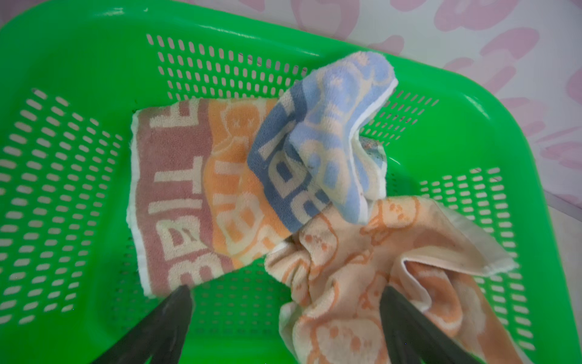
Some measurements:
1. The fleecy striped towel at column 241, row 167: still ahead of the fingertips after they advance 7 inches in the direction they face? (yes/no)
No.
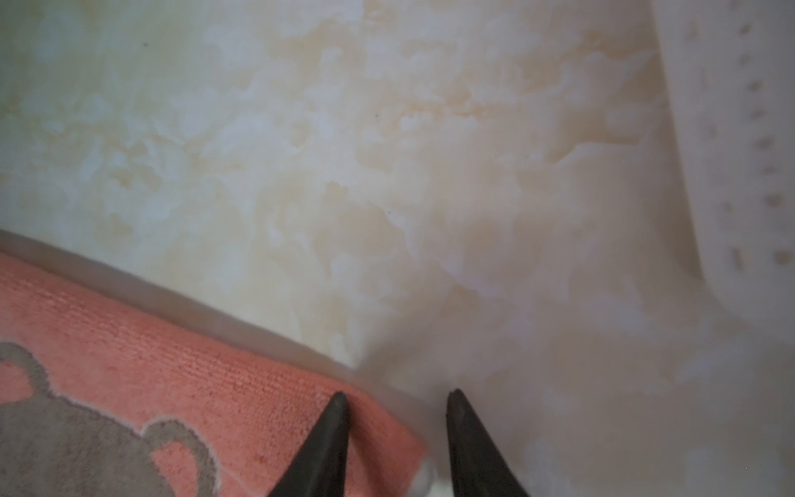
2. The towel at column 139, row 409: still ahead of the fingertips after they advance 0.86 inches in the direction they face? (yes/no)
No.
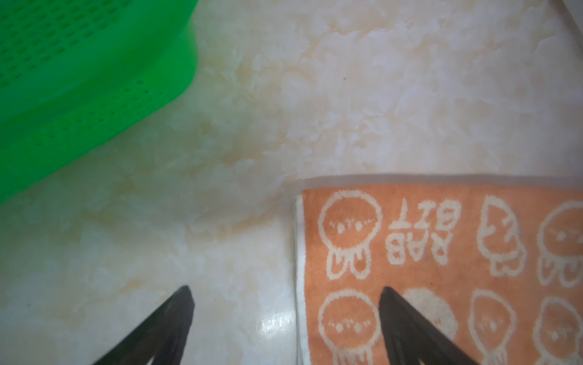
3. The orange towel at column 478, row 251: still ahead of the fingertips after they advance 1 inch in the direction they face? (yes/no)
Yes.
